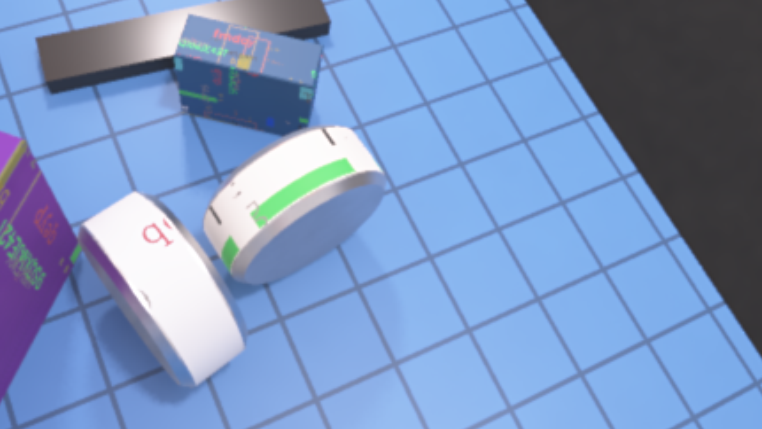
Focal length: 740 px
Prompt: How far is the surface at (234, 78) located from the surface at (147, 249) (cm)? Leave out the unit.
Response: 11.7

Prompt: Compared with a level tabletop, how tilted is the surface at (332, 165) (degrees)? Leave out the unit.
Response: 16

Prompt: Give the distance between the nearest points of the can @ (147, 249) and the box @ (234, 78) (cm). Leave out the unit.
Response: 7.4

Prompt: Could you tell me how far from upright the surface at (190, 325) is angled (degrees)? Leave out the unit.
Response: 47

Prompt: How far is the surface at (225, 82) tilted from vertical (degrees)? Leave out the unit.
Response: 0

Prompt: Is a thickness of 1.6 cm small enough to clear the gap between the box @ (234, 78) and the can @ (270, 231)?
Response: Yes

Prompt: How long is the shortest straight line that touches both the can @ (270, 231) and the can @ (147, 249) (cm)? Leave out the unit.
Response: 1.1

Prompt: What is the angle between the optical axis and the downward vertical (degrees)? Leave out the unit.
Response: 26

